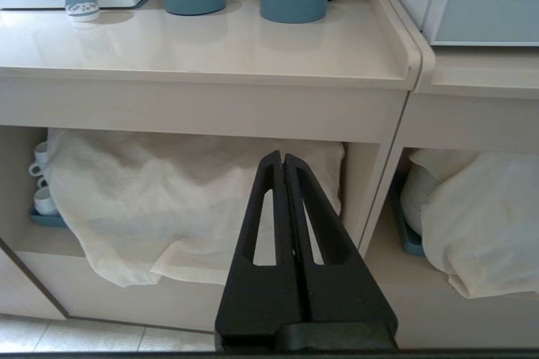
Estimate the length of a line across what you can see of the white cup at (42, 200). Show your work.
Real span ≈ 7.3 cm
Edge pixels: (38, 189), (49, 215)
Span in the image = sqrt((49 - 38)^2 + (215 - 189)^2) = 28 px
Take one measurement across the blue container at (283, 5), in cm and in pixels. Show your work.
Real span ≈ 11.3 cm
Edge pixels: (260, 5), (326, 5)
Span in the image = 326 - 260 = 66 px
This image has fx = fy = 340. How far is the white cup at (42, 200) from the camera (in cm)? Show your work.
Depth = focal length * real span / span in the image = 340 * 7.3 / 28 = 88.6 cm
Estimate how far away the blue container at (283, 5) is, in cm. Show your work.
Depth = focal length * real span / span in the image = 340 * 11.3 / 66 = 58.2 cm
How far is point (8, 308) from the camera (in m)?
1.054
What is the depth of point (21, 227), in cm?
85.3
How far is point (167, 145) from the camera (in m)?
0.774
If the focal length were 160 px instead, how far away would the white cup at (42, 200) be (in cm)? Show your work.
Depth = focal length * real span / span in the image = 160 * 7.3 / 28 = 41.7 cm
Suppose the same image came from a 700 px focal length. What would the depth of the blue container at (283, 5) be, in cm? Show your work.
Depth = focal length * real span / span in the image = 700 * 11.3 / 66 = 119.8 cm
